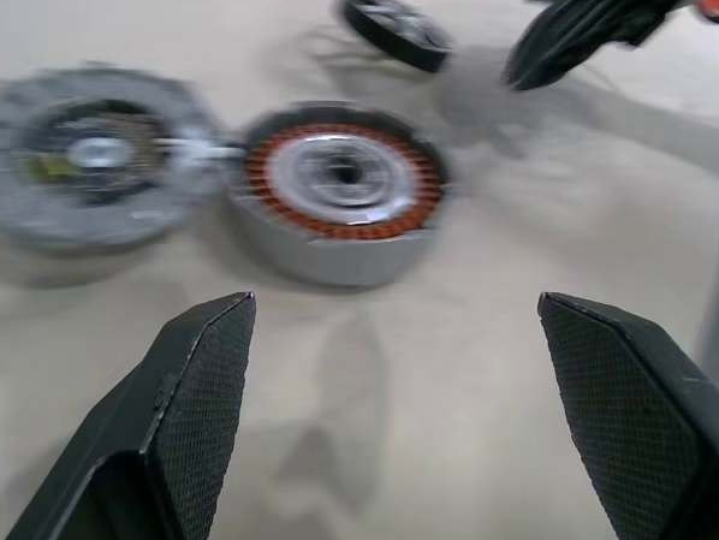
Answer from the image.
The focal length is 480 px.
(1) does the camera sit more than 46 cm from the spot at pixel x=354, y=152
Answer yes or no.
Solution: no
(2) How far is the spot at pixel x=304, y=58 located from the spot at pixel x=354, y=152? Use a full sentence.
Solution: In the real scene, the spot at pixel x=304, y=58 and the spot at pixel x=354, y=152 are separated by 12.4 cm, point to point.
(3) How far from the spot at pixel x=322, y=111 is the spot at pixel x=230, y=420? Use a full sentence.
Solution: The estimated distance from the spot at pixel x=322, y=111 to the spot at pixel x=230, y=420 is 15.7 cm.
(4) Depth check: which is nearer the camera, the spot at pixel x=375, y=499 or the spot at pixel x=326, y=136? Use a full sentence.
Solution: Comparing the spot at pixel x=375, y=499 and the spot at pixel x=326, y=136, the smaller distance from the camera belongs to the spot at pixel x=375, y=499.
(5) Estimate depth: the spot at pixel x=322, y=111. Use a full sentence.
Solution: From the viewpoint of this photo, the spot at pixel x=322, y=111 is 21.0 cm away.
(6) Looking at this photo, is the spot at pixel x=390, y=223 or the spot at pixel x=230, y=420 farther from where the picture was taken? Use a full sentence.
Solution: Of the spot at pixel x=390, y=223 and the spot at pixel x=230, y=420, the camera is farther from the spot at pixel x=390, y=223.
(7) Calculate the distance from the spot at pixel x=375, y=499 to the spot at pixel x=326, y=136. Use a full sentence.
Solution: A string stretched from the spot at pixel x=375, y=499 to the spot at pixel x=326, y=136 would measure 14.3 cm.
